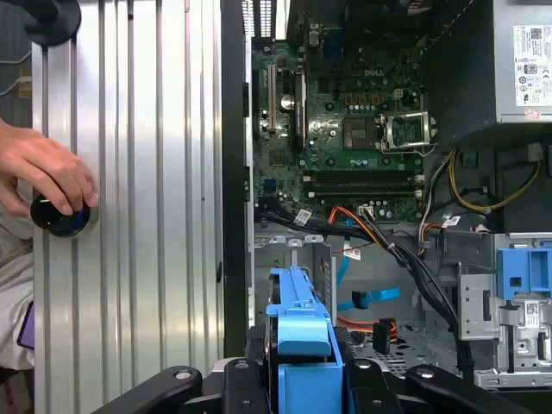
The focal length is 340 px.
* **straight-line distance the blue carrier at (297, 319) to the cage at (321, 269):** 22.8 centimetres
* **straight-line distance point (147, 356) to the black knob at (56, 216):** 22.3 centimetres
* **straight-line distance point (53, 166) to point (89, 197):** 5.9 centimetres
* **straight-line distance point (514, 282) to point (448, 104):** 21.6 centimetres
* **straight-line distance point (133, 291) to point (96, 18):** 38.6 centimetres
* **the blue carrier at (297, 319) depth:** 12.6 centimetres
